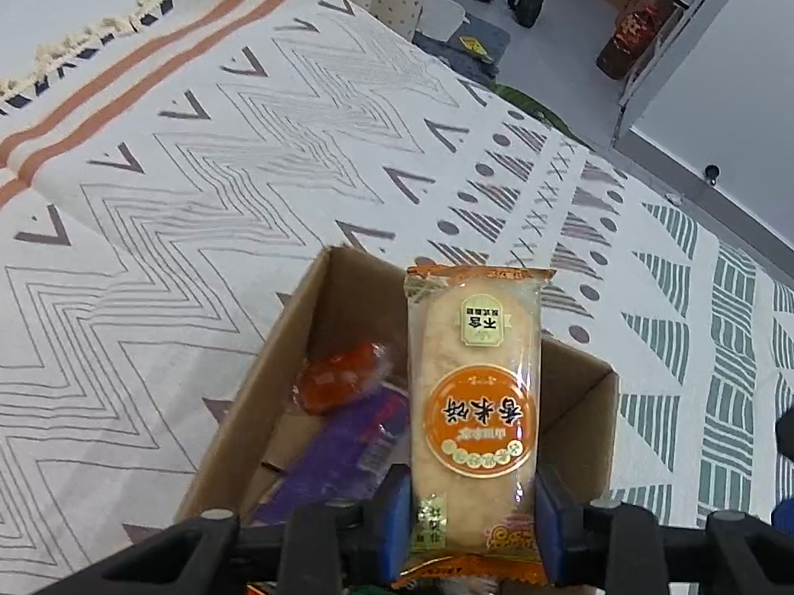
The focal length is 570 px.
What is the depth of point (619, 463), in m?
0.37
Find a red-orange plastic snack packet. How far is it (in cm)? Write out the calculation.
Pixel: (350, 375)
Opposite edges: (333, 356), (353, 401)
Apparent span = √((353 - 333)² + (401 - 356)²) = 49 px
True span ≈ 2.4 cm
Depth = focal length × true span / apparent span = 570 × 2.4 / 49 = 27.9 cm
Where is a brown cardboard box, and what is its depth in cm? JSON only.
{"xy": [350, 300], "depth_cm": 27.3}
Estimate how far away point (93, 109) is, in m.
0.35
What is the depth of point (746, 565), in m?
0.08
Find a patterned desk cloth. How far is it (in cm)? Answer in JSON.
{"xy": [83, 269], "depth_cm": 28.9}
